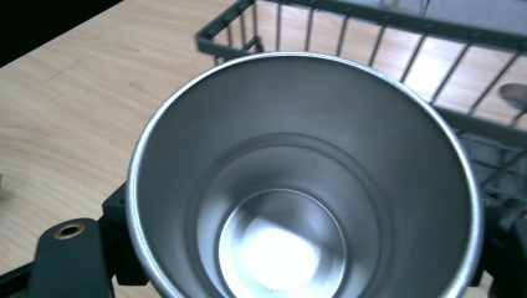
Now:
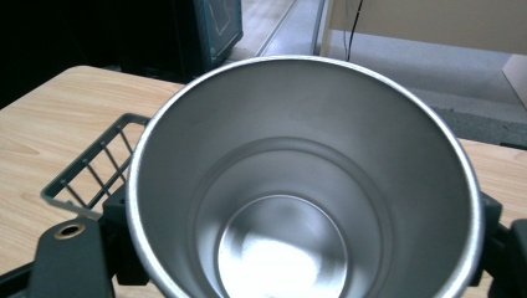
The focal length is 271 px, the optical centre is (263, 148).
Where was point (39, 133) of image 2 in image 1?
[137, 35]
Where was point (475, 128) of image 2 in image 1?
out of view
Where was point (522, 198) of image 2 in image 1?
out of view
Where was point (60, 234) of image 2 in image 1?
on the gripper
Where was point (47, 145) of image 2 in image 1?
[147, 45]
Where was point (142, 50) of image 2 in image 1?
out of view
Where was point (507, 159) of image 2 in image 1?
out of view
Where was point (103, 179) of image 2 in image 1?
hidden
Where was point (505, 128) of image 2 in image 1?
out of view
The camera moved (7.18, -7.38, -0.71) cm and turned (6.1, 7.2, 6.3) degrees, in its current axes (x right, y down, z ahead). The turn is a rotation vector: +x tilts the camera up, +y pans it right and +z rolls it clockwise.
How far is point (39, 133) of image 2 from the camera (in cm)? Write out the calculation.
In image 1: (137, 35)
Lens distortion: small
With the camera's turn undone = (137, 35) rotated by (-6.1, -7.2, -6.3) degrees = (88, 77)
Disparity in y = 77 - 133 = -56 px
Pixels from centre = 77 - 148 = -71 px
Depth = (focal length · move down - pixels from centre · move ahead) / disparity = (271 · (-7.38) - (-71) · (-0.71)) / (-56) = (-1999.98 - 50.41) / (-56) = -2050.39 / (-56) = 36.6 cm
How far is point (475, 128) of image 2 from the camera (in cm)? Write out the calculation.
In image 1: out of view, so can't triangulate
Depth by eye ≈ 135.9 cm
